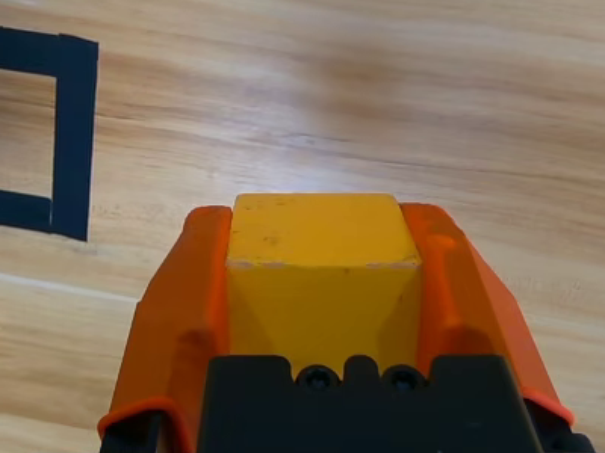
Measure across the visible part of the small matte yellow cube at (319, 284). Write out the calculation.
True size ≈ 3.8 cm
Endpoints: (229, 284), (421, 284)
Apparent size = 421 − 229 = 192 px
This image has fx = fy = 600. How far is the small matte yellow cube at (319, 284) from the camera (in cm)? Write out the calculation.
Depth = focal length × true size ÷ apparent size = 600 × 3.8 ÷ 192 = 11.9 cm
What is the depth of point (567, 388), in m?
0.311
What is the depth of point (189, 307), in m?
0.106
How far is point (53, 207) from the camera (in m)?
0.304
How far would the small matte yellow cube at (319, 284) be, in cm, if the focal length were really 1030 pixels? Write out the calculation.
Depth = focal length × true size ÷ apparent size = 1030 × 3.8 ÷ 192 = 20.4 cm
